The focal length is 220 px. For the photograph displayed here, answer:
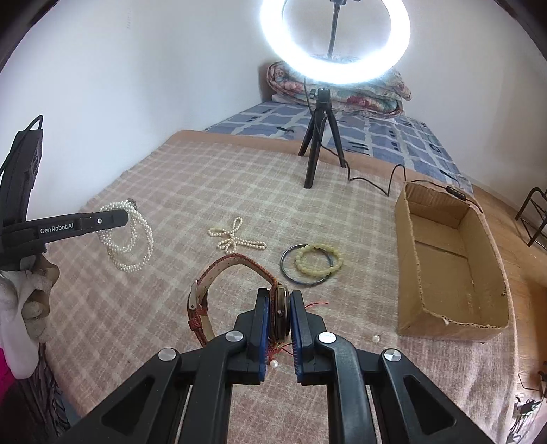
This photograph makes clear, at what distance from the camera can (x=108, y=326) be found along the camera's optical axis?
0.204 m

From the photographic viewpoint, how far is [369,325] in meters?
0.214

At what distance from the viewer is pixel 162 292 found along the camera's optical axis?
0.813 feet

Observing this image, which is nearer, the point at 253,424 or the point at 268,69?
the point at 253,424

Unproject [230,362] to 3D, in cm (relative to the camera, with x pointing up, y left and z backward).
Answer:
(-4.7, 1.5, -6.1)

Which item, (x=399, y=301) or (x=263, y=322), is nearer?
(x=263, y=322)

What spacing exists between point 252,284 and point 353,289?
0.420ft

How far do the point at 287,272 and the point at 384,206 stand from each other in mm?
239

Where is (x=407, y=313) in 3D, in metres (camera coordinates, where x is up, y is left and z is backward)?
(-0.099, -0.150, -0.192)

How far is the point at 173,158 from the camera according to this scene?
1.731 feet

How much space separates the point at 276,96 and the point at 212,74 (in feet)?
1.526

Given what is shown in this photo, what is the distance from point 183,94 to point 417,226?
2.530 ft

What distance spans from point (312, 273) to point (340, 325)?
0.251 feet

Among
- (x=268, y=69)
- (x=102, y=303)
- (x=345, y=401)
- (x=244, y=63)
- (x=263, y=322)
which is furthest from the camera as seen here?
(x=268, y=69)

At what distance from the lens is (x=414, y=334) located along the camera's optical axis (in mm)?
189

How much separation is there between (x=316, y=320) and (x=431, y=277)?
0.896ft

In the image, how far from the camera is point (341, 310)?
9.09 inches

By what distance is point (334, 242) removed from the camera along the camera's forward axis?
12.20 inches

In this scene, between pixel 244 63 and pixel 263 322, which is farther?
pixel 244 63

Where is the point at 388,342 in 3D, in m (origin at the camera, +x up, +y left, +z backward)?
(-0.136, -0.133, -0.195)

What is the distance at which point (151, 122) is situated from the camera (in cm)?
53.6

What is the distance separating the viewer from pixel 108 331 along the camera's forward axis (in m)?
0.198

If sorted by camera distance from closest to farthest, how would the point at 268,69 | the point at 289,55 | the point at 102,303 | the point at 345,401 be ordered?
the point at 345,401
the point at 102,303
the point at 289,55
the point at 268,69
